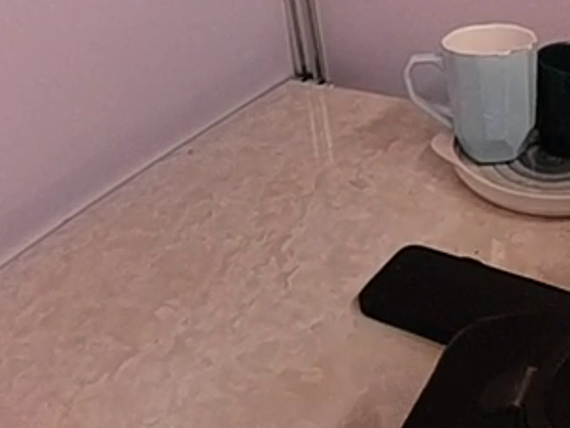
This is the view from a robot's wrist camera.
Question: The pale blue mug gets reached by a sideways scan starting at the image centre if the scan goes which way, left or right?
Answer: Right.

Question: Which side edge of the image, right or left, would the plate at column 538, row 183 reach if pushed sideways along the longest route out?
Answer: Left.

